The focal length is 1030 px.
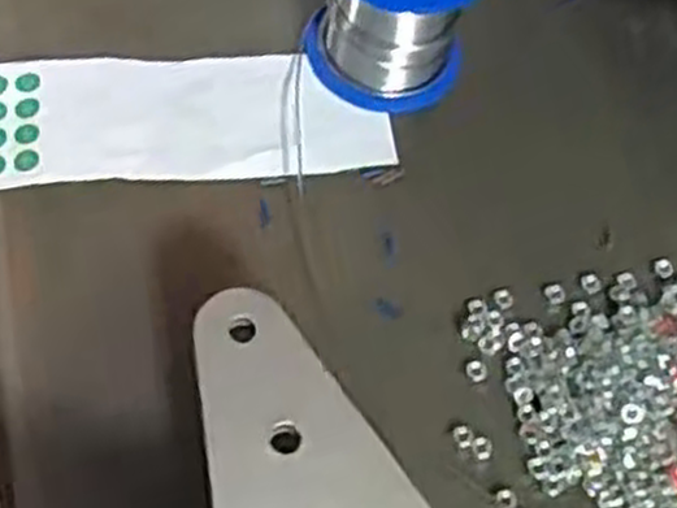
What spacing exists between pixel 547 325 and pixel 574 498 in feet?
0.204

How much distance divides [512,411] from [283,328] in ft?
0.301

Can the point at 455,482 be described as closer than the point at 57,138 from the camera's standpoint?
Yes

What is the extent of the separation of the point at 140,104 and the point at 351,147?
0.086 metres

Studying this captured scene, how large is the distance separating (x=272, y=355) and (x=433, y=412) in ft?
0.240

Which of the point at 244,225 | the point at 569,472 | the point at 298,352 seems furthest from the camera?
the point at 244,225

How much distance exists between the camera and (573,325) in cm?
37.6

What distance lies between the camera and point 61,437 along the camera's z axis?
34.5 centimetres

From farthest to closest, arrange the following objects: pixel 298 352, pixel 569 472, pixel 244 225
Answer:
pixel 244 225 → pixel 569 472 → pixel 298 352

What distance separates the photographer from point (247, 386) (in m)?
0.310

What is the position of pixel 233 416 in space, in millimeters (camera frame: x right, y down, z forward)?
(-31, 48, 306)

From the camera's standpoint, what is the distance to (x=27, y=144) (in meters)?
0.391

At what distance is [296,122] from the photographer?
0.415 m

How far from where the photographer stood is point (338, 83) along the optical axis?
0.425 m

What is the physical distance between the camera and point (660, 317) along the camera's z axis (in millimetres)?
380

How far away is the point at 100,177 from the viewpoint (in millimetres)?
389

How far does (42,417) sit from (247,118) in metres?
0.143

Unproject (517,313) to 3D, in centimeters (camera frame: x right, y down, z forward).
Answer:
(6.5, 2.2, 37.9)

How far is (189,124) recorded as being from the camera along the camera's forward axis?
409 mm

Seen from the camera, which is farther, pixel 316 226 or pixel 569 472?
pixel 316 226

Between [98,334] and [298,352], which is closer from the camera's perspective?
[298,352]

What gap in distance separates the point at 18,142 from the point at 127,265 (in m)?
0.069

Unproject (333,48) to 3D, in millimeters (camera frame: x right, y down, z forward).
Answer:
(-2, -86, 432)
